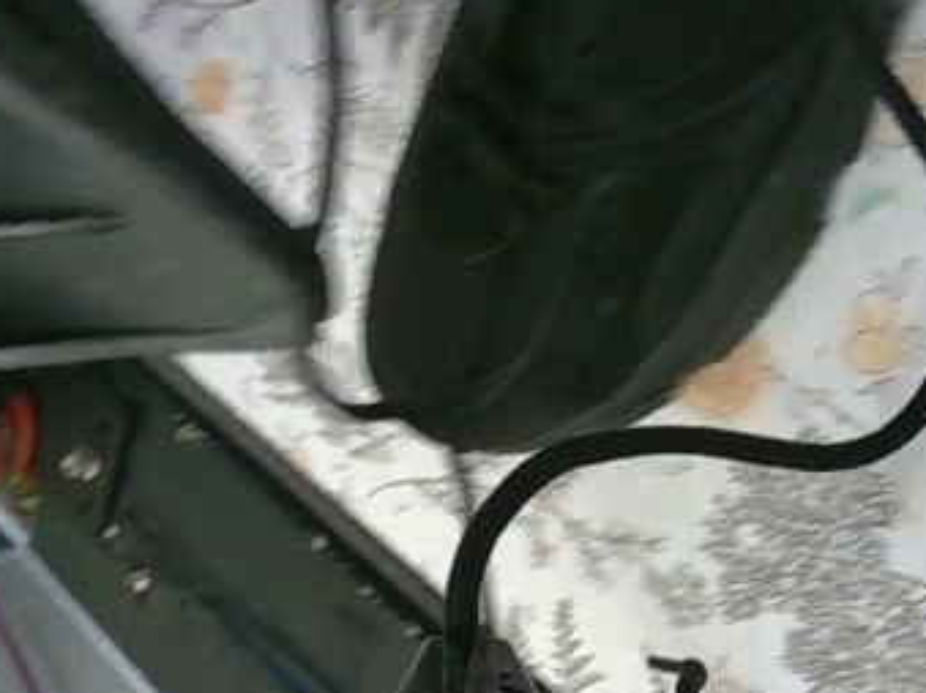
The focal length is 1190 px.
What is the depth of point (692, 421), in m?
0.317
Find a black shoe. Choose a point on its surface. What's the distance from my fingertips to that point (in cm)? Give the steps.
Where the fingertips would meet: pixel (469, 652), depth ≈ 14.9 cm
Black shoe: pixel (654, 96), depth ≈ 22.3 cm
Forward = object depth - fingertip depth = 22.3 - 14.9 = 7.4 cm
Right of the fingertips ≈ 3.5 cm
Down from the fingertips ≈ -9.6 cm
Straight-line distance = √(forward² + right² + down²) = √(7.4² + 3.5² + (-9.6)²) = 12.6 cm
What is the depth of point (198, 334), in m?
0.207
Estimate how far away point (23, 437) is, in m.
0.520
